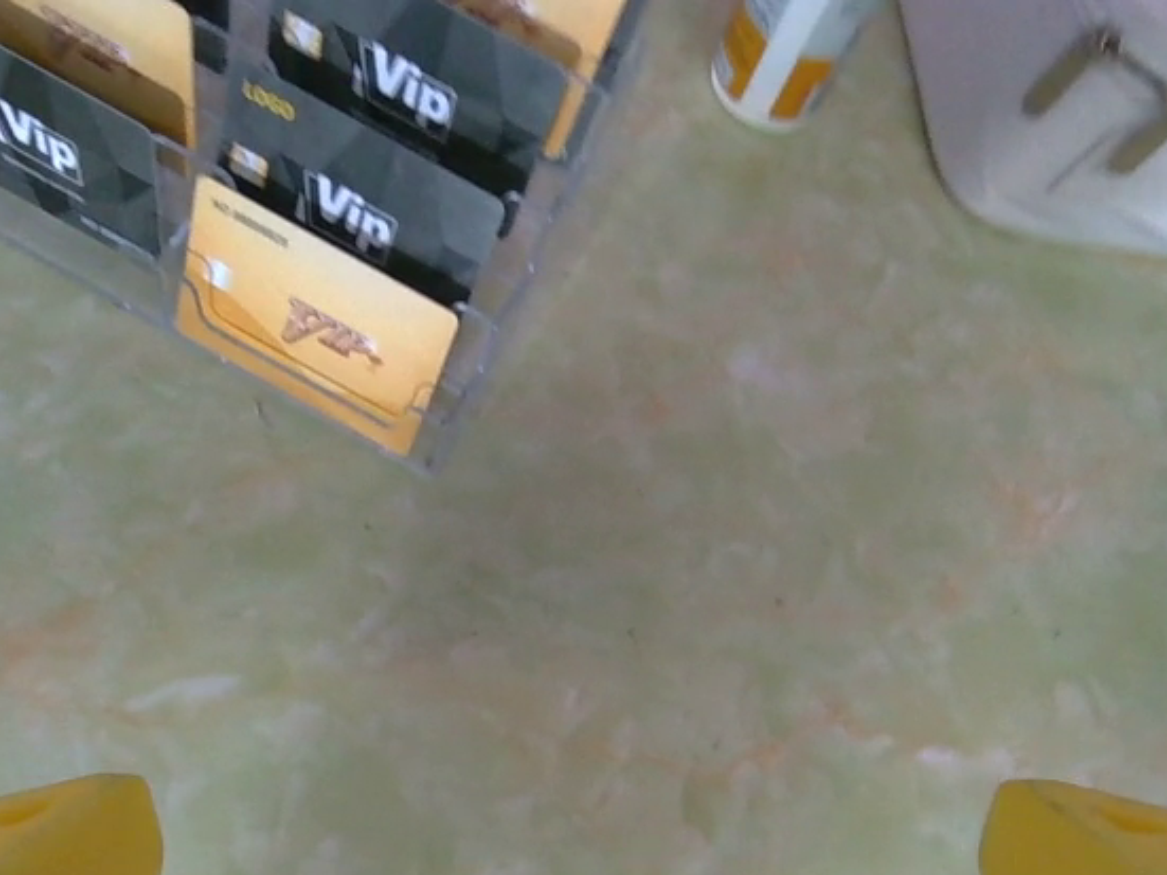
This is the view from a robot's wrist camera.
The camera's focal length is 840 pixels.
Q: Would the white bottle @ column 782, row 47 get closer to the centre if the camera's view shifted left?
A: no
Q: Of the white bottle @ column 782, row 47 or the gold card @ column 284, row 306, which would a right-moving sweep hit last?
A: the white bottle
